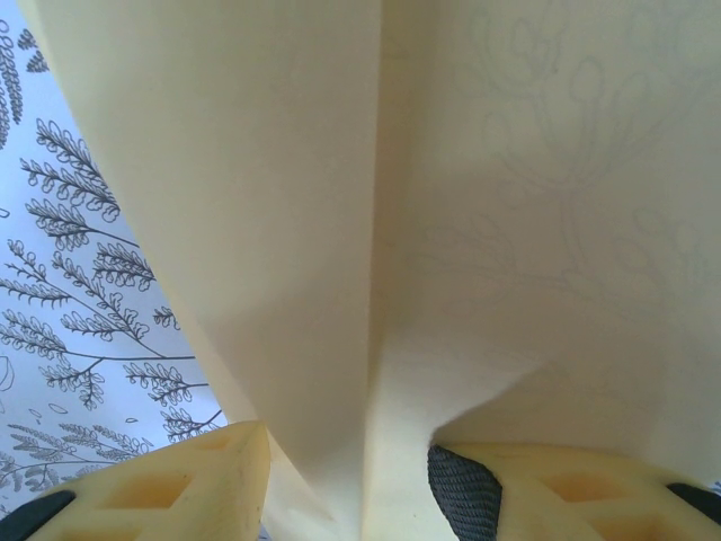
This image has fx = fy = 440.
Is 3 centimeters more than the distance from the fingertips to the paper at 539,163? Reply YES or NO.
NO
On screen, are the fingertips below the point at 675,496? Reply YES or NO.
NO
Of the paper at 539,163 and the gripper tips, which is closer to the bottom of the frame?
the gripper tips
